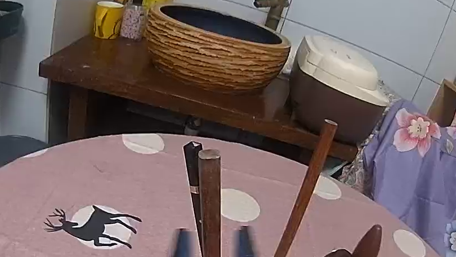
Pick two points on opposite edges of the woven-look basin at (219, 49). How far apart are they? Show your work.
Physical size ~ 35.4 cm
Edges: (143, 31), (281, 71)
Size in pixels = sqrt((281 - 143)**2 + (71 - 31)**2) = 144 px
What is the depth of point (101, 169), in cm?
45.9
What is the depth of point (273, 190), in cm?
53.2
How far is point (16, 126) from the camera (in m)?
0.880
